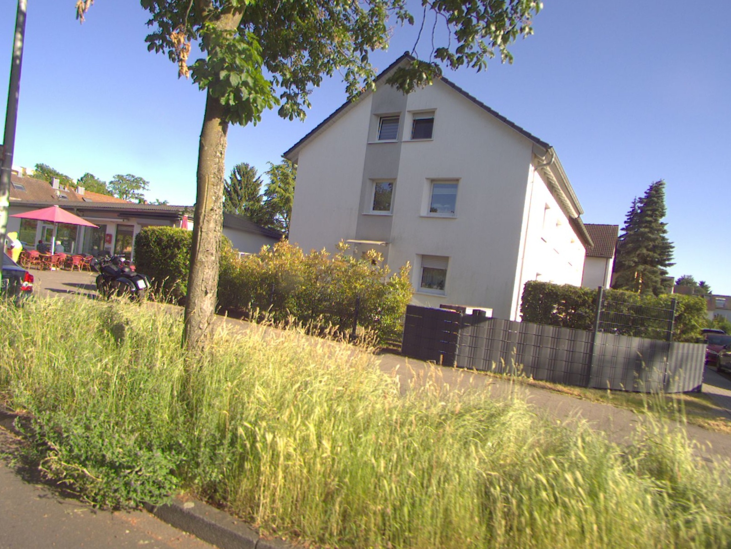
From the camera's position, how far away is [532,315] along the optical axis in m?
13.6

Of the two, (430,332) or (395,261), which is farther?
(395,261)

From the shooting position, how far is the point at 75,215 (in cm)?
2537

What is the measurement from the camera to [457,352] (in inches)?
351

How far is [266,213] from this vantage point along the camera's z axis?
183ft

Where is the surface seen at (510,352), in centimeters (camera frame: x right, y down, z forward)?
(279, 145, 887)

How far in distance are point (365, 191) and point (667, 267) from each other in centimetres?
3993

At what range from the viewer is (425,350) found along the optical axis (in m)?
9.24

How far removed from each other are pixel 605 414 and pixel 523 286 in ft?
33.2

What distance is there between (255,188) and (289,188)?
19388mm

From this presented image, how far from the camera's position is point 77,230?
25099mm

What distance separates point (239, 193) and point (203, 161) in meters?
69.3

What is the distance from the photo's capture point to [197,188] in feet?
14.5

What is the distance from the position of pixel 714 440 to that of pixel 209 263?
6.85m

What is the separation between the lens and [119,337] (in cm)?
517

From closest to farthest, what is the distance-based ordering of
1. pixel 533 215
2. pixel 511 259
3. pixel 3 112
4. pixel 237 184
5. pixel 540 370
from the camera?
1. pixel 3 112
2. pixel 540 370
3. pixel 511 259
4. pixel 533 215
5. pixel 237 184

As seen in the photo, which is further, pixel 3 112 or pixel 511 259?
pixel 511 259

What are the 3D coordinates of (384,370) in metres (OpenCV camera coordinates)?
(0.31, 1.59, 7.73)

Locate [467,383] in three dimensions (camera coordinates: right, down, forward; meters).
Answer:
(1.68, 1.74, 7.53)

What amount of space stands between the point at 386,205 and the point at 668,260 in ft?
122

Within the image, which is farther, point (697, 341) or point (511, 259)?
point (511, 259)

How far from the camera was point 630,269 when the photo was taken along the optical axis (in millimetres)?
45824

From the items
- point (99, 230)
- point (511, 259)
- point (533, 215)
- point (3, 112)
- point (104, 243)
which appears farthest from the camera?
point (99, 230)
